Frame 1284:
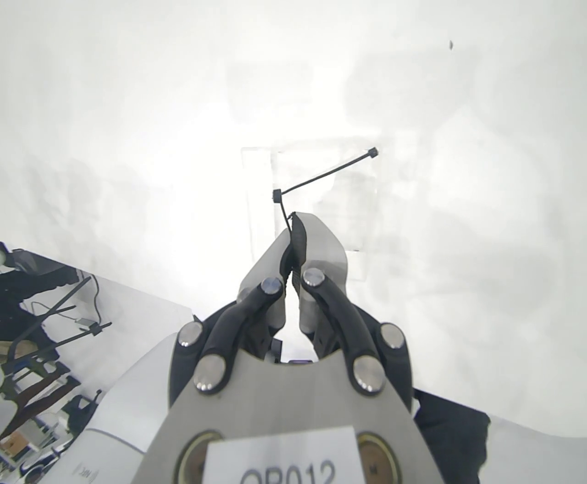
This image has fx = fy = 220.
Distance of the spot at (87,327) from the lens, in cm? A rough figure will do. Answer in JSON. {"estimate_cm": 208}
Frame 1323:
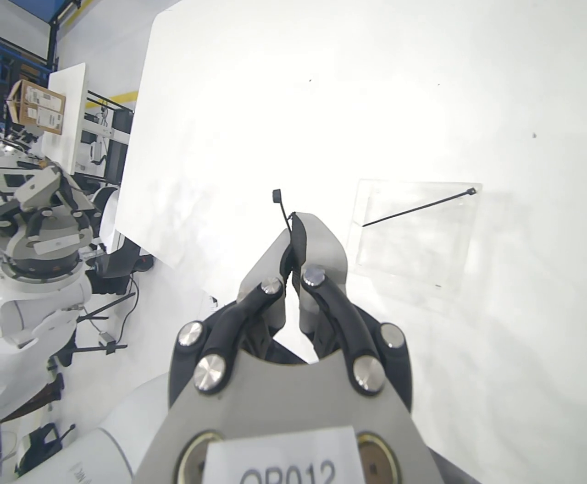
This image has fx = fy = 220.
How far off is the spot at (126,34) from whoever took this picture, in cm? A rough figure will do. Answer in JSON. {"estimate_cm": 212}
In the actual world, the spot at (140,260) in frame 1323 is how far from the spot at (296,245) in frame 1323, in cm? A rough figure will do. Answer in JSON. {"estimate_cm": 200}
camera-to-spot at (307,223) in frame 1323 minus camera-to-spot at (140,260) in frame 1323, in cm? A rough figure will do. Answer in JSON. {"estimate_cm": -153}
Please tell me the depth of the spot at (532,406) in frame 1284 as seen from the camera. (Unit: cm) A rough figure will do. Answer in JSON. {"estimate_cm": 18}
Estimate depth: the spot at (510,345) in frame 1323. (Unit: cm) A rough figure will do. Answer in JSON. {"estimate_cm": 17}
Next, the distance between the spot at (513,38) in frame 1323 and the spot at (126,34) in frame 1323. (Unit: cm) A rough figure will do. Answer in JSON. {"estimate_cm": 335}
